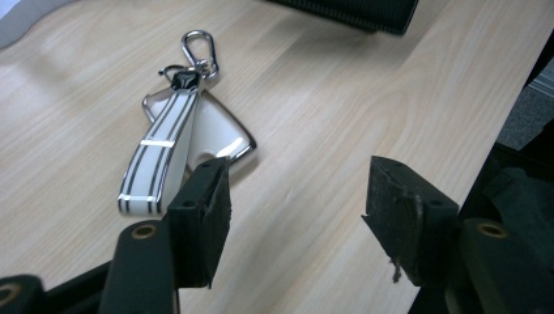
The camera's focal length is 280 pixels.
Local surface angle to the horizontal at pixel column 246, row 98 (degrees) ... 0
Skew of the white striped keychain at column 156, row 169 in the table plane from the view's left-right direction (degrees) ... 89
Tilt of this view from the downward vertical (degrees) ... 26
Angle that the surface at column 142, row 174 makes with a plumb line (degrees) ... 84
